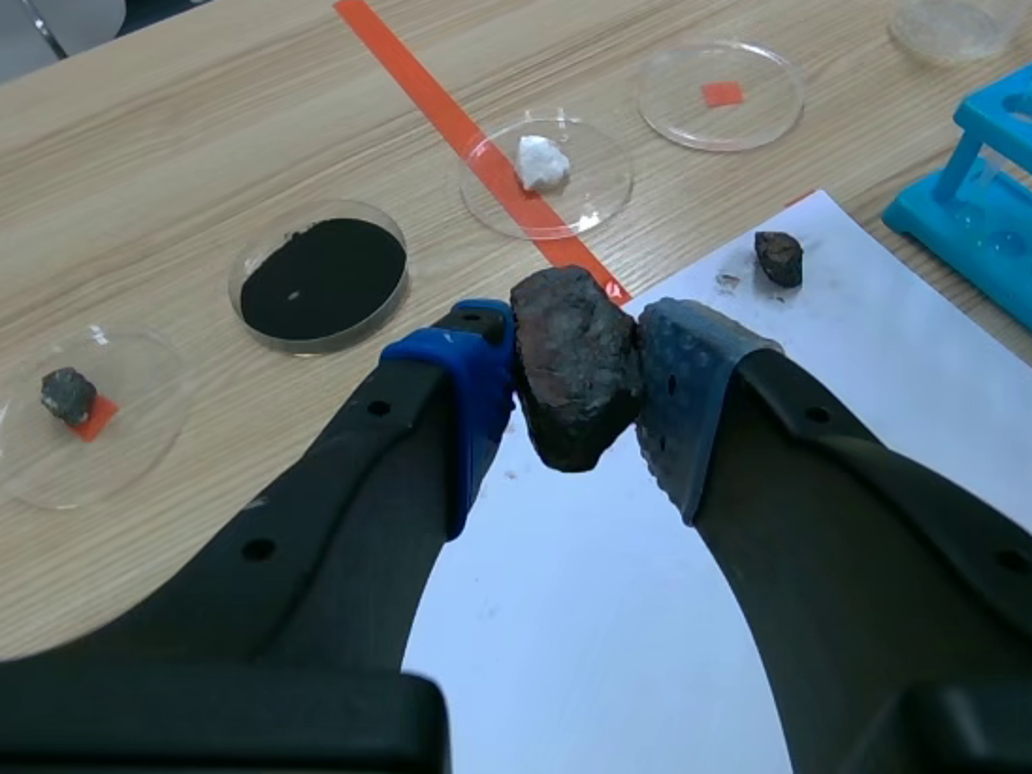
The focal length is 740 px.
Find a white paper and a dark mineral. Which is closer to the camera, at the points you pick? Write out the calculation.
White paper: at (580, 633), depth ≈ 26.5 cm
Dark mineral: at (70, 396), depth ≈ 32.3 cm
Depths: 26.5 < 32.3
Closer to the camera: white paper
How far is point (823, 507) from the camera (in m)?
0.085
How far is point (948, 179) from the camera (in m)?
0.331
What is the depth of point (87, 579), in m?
0.294
